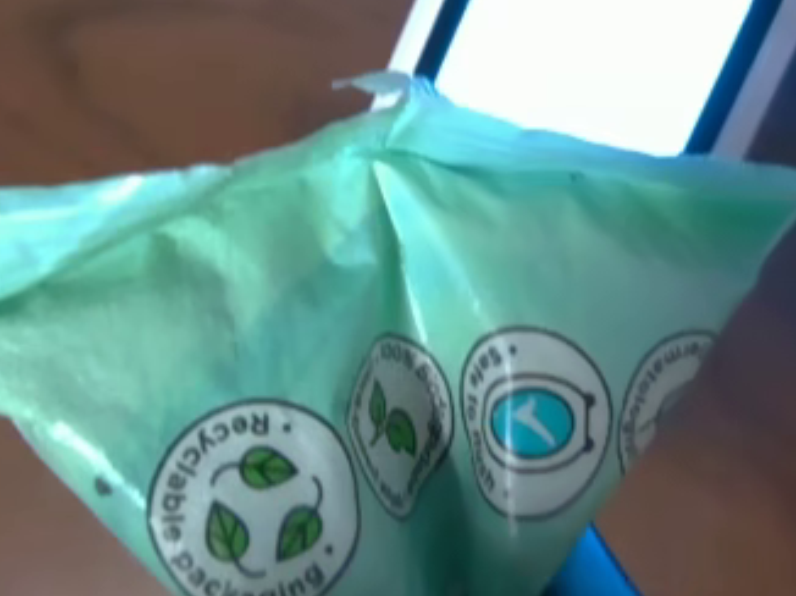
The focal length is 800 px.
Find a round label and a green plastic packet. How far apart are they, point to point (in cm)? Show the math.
Round label: pixel (252, 506), depth ≈ 5.7 cm
Green plastic packet: pixel (338, 348), depth ≈ 6.1 cm
Gap in the image plane ≈ 1.2 cm
Depth gap = 6.1 - 5.7 = 0.4 cm
Distance = √(gap in the image plane² + depth gap²) = √(1.2² + 0.4²) = 1.3 cm
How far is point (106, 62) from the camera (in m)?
0.285
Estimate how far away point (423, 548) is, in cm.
6.3
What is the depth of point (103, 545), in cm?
24.2
